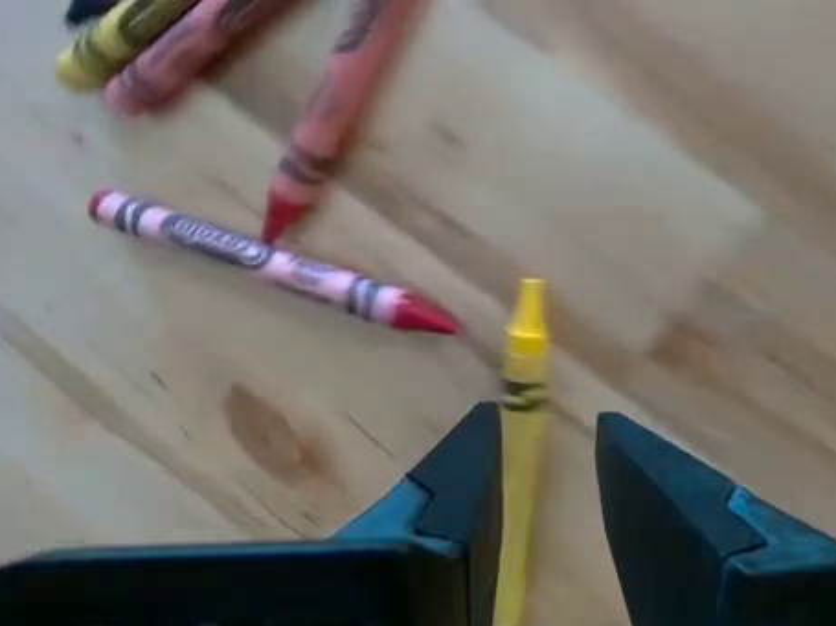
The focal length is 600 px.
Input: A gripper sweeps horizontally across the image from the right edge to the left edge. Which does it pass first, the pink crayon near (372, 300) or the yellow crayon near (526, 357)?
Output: the yellow crayon
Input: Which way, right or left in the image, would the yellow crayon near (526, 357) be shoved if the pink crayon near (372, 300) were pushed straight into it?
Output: right
